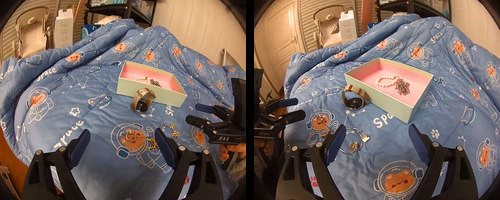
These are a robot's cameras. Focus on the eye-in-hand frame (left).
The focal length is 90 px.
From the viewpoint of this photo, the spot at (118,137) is 15.8 cm away.
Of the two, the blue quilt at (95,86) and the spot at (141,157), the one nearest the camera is the spot at (141,157).
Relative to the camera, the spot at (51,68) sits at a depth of 22.2 cm.
